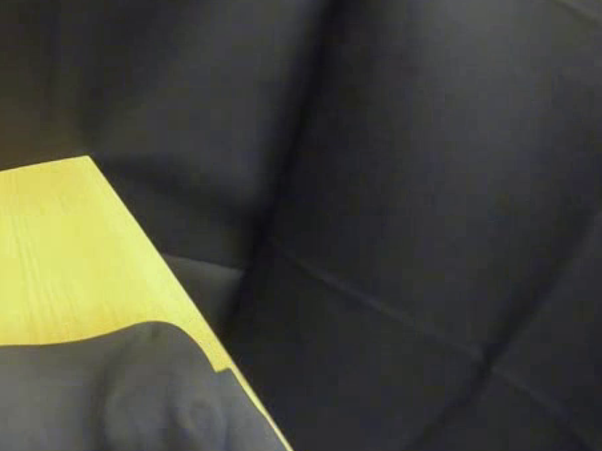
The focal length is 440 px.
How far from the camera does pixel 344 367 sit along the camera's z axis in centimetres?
40.1

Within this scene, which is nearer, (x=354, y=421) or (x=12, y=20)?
(x=12, y=20)

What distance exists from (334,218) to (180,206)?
5.96 inches

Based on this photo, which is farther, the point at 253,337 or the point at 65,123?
the point at 253,337

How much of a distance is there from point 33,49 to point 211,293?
333mm

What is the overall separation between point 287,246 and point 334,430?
0.23m

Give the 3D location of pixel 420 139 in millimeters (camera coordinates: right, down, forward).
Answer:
(100, -79, 331)

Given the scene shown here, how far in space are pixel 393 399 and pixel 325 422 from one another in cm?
9.1

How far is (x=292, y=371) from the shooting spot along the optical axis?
0.43 m

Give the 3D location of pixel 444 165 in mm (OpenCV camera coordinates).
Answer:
(117, -56, 326)

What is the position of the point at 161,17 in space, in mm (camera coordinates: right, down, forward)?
(-94, -205, 313)

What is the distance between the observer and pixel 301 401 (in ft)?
1.42

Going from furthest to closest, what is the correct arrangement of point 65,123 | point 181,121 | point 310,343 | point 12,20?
point 310,343
point 181,121
point 65,123
point 12,20

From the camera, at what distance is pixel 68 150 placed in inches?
13.58

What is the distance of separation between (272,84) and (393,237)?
17.8 centimetres

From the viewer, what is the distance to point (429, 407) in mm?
362

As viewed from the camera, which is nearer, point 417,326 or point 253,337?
point 417,326

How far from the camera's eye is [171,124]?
36.7 centimetres

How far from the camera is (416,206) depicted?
344 mm

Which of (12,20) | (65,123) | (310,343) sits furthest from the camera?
(310,343)

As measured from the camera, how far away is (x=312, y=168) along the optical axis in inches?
15.30

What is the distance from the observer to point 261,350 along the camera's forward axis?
451 mm

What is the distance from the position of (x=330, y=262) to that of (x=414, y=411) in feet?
0.59
